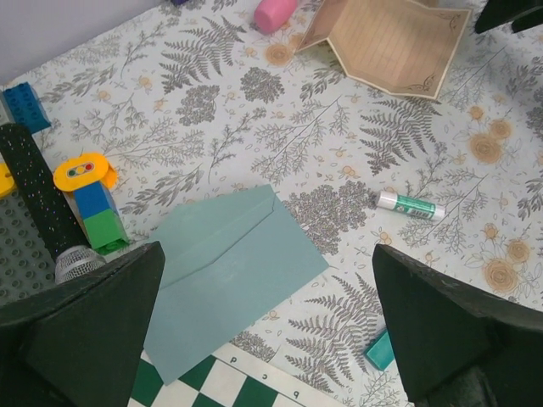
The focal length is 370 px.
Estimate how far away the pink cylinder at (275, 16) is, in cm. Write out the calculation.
Real span ≈ 5.2 cm
Edge pixels: (254, 16), (289, 16)
Span in the image = 289 - 254 = 35 px
Distance from the camera = focal length * real span / span in the image = 370 * 5.2 / 35 = 55.0 cm
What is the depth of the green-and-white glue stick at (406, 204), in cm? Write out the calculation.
Real span ≈ 8.5 cm
Edge pixels: (378, 197), (445, 215)
Span in the image = sqrt((445 - 378)^2 + (215 - 197)^2) = 69 px
Distance from the camera = focal length * real span / span in the image = 370 * 8.5 / 69 = 45.6 cm
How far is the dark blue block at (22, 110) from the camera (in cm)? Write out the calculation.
Real span ≈ 3.4 cm
Edge pixels: (13, 115), (39, 102)
Span in the image = sqrt((39 - 13)^2 + (115 - 102)^2) = 29 px
Distance from the camera = focal length * real span / span in the image = 370 * 3.4 / 29 = 43.4 cm
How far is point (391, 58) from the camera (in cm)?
53.3
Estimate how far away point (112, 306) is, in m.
0.103
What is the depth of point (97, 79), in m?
0.501
